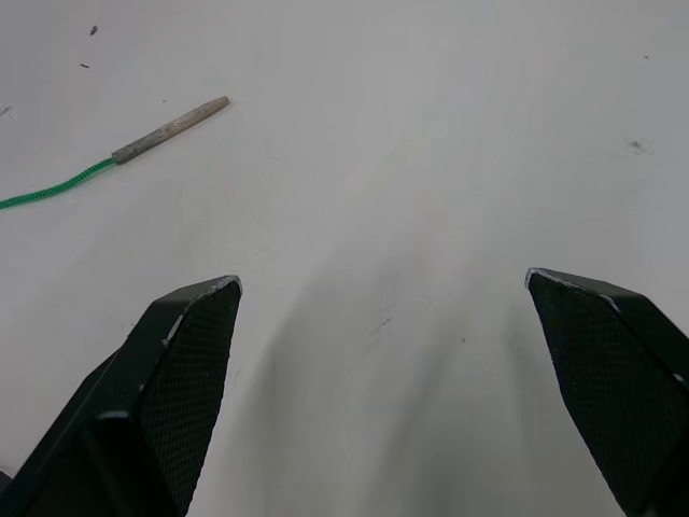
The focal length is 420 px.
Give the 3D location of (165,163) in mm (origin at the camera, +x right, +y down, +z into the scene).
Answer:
(-76, -39, 177)

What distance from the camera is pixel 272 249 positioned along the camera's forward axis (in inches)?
5.86

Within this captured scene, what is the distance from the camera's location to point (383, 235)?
14.9cm

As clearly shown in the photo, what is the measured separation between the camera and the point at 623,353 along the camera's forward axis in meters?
0.068

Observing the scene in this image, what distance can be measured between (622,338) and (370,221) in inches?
3.73

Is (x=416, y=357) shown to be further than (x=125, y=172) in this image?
No

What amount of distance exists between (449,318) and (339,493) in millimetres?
59

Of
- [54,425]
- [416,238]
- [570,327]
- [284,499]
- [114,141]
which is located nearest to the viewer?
[54,425]

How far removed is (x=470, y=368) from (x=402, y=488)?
0.125ft

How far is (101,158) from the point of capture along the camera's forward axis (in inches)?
7.12

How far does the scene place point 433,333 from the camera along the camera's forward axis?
13.0 cm

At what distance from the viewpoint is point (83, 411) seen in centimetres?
5.7

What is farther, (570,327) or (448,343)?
(448,343)

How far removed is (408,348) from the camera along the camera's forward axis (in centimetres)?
12.9

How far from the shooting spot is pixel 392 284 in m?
0.139

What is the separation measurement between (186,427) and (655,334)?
0.077 meters

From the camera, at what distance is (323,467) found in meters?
0.114

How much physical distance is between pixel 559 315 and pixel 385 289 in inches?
2.33

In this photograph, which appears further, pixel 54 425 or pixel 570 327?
pixel 570 327

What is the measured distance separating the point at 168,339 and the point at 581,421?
0.078 m

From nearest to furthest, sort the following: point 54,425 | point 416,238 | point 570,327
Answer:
point 54,425 → point 570,327 → point 416,238

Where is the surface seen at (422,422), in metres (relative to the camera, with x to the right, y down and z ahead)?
(0.022, 0.047, 0.117)

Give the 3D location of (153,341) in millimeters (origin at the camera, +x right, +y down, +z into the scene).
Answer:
(-29, 13, 64)
